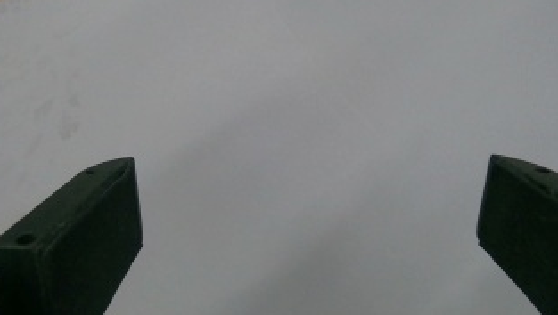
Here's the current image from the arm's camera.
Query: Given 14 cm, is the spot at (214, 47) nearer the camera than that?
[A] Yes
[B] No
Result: [B] No
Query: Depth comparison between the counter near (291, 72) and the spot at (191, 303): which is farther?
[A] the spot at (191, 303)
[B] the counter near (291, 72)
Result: [B] the counter near (291, 72)
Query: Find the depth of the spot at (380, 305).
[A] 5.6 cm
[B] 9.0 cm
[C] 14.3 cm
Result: [C] 14.3 cm
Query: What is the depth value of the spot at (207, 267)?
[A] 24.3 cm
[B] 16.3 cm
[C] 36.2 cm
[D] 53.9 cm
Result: [B] 16.3 cm
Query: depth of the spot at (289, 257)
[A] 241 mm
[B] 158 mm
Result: [B] 158 mm
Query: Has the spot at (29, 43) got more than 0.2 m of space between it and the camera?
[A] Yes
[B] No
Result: [A] Yes
